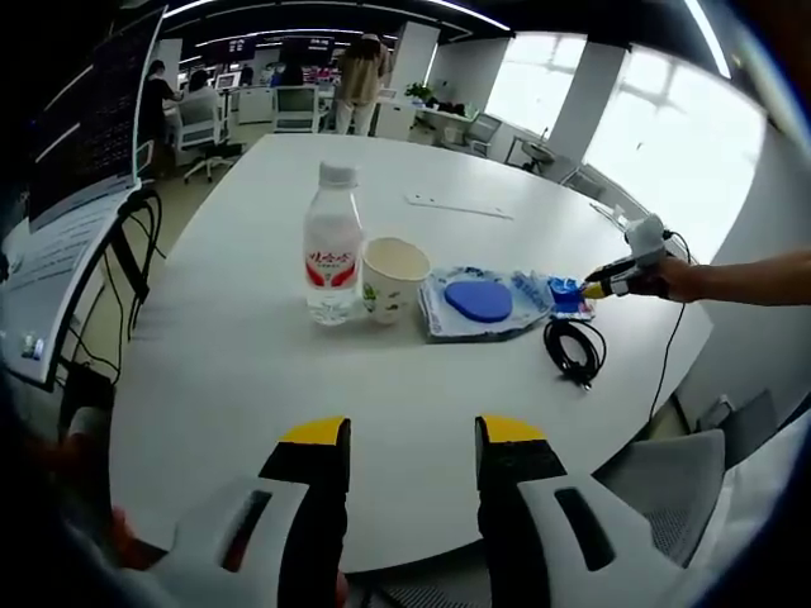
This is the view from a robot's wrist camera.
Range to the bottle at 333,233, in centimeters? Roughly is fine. It's about 21 cm away.
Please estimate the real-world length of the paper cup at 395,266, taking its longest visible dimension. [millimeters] About 93 mm, I think.
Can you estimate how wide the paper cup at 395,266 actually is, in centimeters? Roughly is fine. Maybe 6 cm.
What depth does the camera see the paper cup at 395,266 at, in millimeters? It's roughly 303 mm from the lens.
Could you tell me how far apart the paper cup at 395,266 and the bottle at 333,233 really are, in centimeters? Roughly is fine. 11 cm or so.
